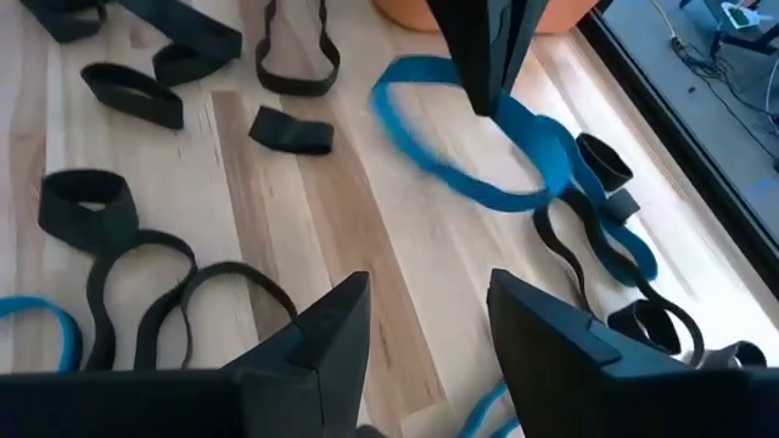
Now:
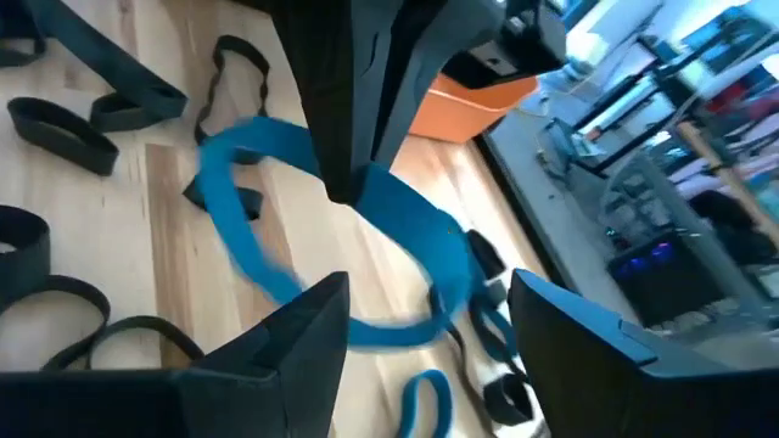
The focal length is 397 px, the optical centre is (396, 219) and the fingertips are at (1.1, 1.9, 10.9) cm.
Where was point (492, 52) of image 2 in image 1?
out of view
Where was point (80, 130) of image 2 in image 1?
[151, 89]
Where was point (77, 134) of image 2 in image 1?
[148, 92]
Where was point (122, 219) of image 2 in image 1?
[198, 169]
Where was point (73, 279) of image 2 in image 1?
[158, 231]
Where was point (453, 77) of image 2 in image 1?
out of view
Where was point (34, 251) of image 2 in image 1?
[117, 207]
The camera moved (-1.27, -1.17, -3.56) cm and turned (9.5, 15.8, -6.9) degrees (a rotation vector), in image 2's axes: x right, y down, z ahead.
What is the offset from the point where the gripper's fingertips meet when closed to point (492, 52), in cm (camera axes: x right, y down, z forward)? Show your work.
Same point in image 1: out of view, so can't triangulate
Depth ≈ 17.7 cm
Right of the camera = (x - centre x) × depth / focal length = (492 - 396) × 17.7 / 397 = 4.3 cm
Down from the camera = (y - centre y) × depth / focal length = (52 - 219) × 17.7 / 397 = -7.4 cm
From the fingertips = (right, down, depth) - fingertips = (4.3, -7.4, 17.7) - (1.1, 1.9, 10.9) = (3.2, -9.3, 6.8) cm
If I closed now, would that point be between the fingertips? no
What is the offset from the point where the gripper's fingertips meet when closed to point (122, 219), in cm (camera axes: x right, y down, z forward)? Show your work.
Same point in image 1: (198, 169)
Lens distortion: small
With the camera's turn undone = (198, 169) rotated by (-9.5, -15.8, 6.9) degrees = (45, 197)
Parallax in x = 45 - 122 = -77 px
Pixels from centre = 45 - 396 = -351 px
Depth = (focal length × move right - pixels from centre × move ahead) / parallax = (397 × (-1.27) - (-351) × (-3.56)) / (-77) = (-504.19 - 1249.56) / (-77) = -1753.75 / (-77) = 22.8 cm
Right of the camera ≈ -16.0 cm
Down from the camera ≈ 0.0 cm
From the fingertips = (right, down, depth) - fingertips = (-16.0, 0.0, 22.8) - (1.1, 1.9, 10.9) = (-17.1, -1.9, 11.9) cm
If I closed now, would that point be between the fingertips? no
